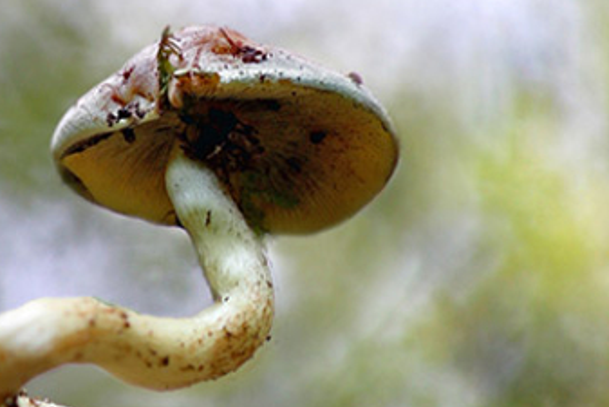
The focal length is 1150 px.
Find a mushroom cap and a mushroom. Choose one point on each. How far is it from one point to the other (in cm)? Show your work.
Mushroom cap: at (232, 131), depth ≈ 16.9 cm
Mushroom: at (197, 179), depth ≈ 16.6 cm
Difference in the image plane ≈ 0.9 cm
Depth difference = 16.9 − 16.6 = 0.3 cm
Straight-line distance = √(difference in the image plane² + depth difference²) = √(0.9² + 0.3²) = 0.9 cm
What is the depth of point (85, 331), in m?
0.13
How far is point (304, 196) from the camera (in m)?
0.19
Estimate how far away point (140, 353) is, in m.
0.14
